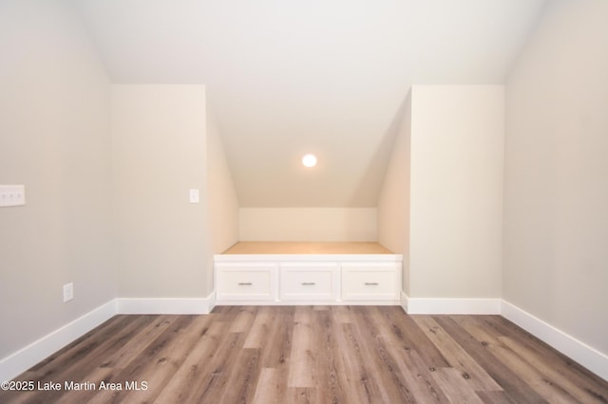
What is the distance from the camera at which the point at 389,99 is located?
8.54ft

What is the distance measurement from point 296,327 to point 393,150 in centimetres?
196

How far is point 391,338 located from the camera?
2186 millimetres

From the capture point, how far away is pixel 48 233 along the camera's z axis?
1.94m

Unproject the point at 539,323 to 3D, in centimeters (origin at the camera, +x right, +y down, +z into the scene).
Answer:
(176, 91, 216)

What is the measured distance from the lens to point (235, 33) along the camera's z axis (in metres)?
2.20

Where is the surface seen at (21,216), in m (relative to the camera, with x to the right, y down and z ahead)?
(-1.72, 0.09, 1.76)

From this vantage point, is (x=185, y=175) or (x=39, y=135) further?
(x=185, y=175)

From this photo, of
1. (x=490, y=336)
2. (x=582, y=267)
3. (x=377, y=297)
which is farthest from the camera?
(x=377, y=297)

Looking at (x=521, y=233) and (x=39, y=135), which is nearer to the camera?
(x=39, y=135)

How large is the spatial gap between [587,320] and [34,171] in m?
3.61

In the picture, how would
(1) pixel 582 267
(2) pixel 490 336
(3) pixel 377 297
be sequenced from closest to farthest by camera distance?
1. (1) pixel 582 267
2. (2) pixel 490 336
3. (3) pixel 377 297

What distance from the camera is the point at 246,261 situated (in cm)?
284

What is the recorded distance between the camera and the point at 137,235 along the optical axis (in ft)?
8.48

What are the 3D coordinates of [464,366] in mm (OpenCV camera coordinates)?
(1011, 1041, 1823)

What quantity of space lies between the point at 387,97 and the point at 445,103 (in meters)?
0.51

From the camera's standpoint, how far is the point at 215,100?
8.63 ft

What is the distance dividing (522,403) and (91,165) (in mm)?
3243

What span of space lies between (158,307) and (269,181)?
1687 millimetres

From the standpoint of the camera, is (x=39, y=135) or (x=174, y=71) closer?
(x=39, y=135)

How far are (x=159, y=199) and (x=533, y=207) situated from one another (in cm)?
308

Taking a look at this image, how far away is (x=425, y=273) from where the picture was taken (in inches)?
103

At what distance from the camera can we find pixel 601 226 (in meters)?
1.72
